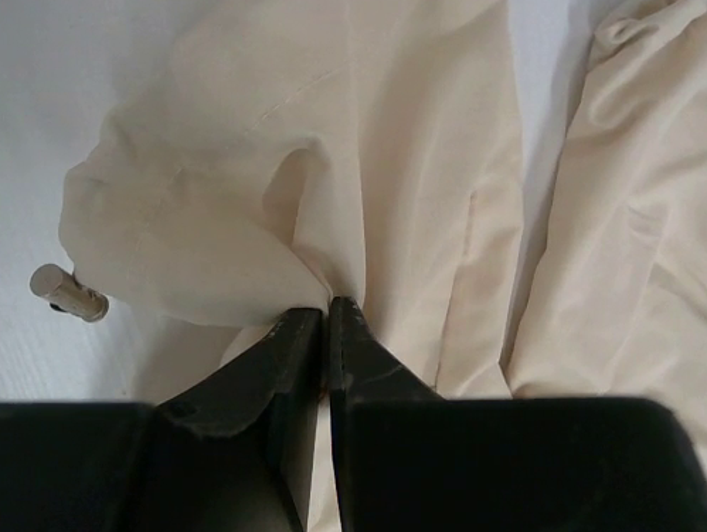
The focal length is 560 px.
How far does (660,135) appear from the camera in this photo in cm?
25.8

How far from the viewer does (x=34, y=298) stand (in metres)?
0.207

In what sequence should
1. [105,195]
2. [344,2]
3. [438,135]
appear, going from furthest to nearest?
[438,135]
[344,2]
[105,195]

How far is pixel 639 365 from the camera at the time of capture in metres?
0.325

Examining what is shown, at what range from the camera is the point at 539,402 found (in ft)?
0.113

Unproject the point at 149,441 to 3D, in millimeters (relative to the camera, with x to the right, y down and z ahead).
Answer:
(-14, 12, 37)

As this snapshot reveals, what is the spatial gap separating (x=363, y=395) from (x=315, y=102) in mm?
109

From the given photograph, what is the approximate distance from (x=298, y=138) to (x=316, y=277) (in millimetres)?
42

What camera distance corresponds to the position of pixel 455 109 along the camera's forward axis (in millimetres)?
217

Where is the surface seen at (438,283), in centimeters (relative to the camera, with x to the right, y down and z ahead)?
(3.7, 0.7, 24.2)

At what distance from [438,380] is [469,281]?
0.051m

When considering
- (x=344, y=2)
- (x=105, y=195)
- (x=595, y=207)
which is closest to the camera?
(x=105, y=195)

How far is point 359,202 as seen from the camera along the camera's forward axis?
0.582ft

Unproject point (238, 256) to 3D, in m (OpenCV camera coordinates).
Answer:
(-0.033, -0.003, 0.158)

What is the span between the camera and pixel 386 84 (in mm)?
210

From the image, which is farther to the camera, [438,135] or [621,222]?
[621,222]

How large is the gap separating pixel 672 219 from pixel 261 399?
0.286m

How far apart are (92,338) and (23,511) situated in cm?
20.9

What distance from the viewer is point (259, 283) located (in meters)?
0.156

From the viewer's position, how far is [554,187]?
0.271 meters

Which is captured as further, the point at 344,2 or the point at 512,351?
the point at 512,351

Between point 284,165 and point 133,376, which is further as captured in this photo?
point 133,376

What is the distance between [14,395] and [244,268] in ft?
0.417
